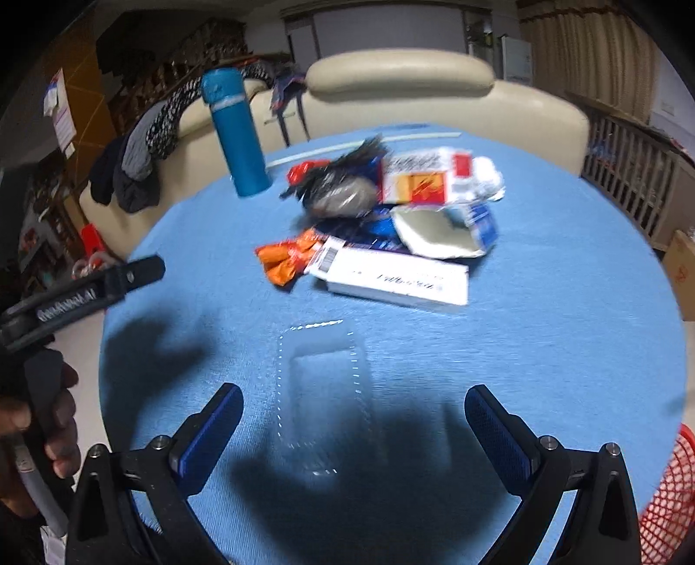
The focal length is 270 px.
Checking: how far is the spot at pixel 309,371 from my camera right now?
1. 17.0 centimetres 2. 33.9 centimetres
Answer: 1
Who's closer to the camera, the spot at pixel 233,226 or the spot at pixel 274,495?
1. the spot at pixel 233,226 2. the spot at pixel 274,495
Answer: 2
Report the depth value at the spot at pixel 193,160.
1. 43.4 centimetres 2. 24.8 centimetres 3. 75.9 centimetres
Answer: 3
